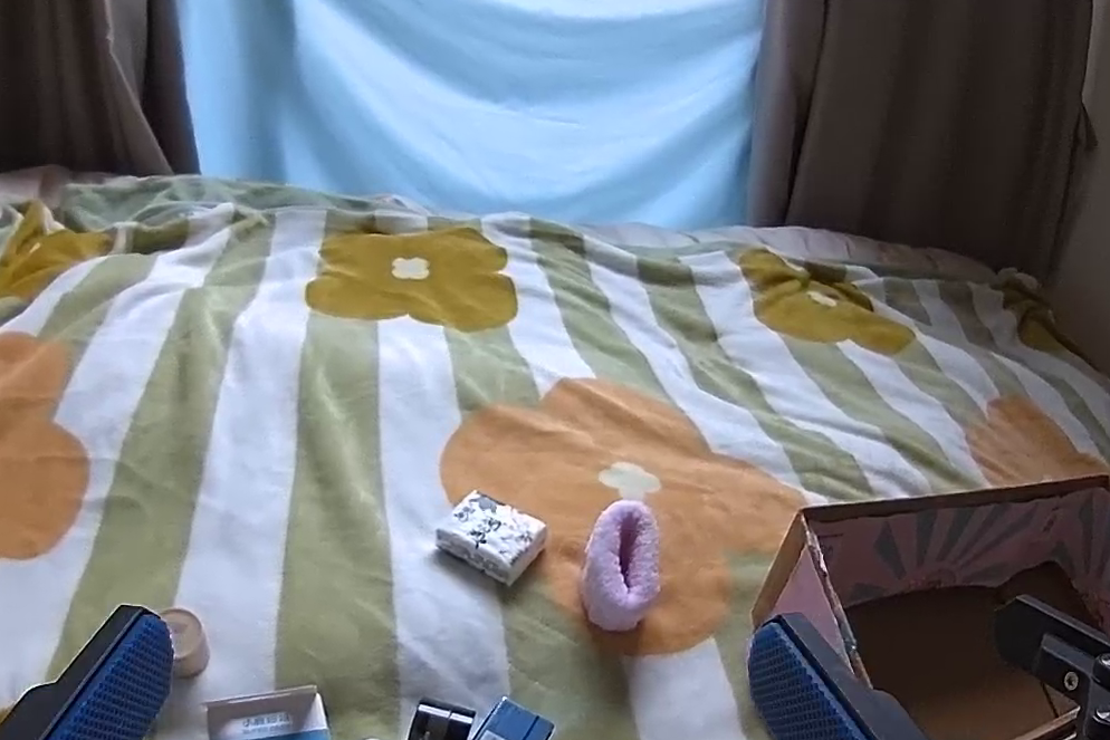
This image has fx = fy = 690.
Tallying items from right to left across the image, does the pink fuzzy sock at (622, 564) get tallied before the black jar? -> yes
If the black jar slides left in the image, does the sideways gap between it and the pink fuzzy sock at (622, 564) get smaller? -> no
